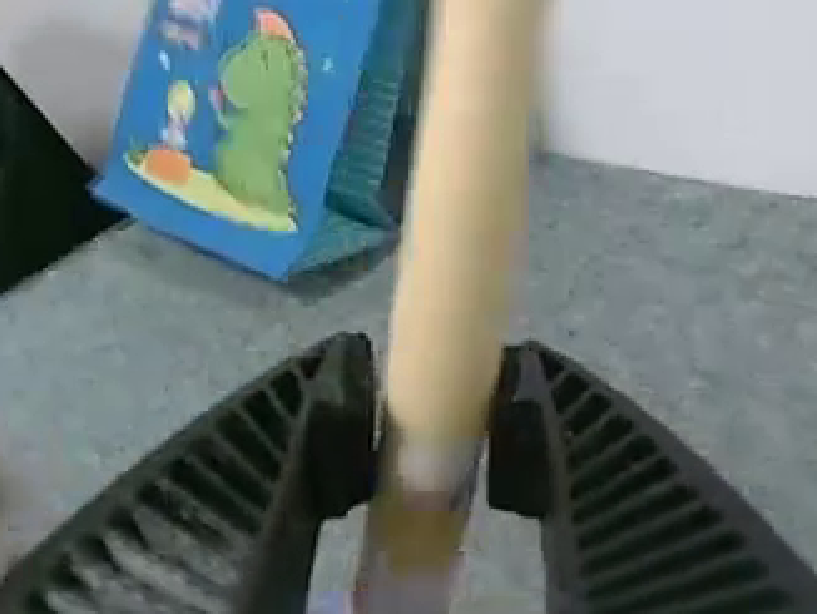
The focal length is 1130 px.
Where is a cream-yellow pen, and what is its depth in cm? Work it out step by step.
Position in the image: (464, 176)
Opposite edges: (399, 248), (514, 263)
Size in pixels = sqrt((514 - 399)^2 + (263 - 248)^2) = 116 px
True size: about 1.2 cm
Distance from the camera = focal length * true size / size in pixels = 1130 * 1.2 / 116 = 11.7 cm
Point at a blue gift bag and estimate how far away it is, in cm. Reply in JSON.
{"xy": [286, 26], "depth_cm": 58.8}
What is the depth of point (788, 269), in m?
0.48
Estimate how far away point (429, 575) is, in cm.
12.7
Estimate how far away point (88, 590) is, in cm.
8.6
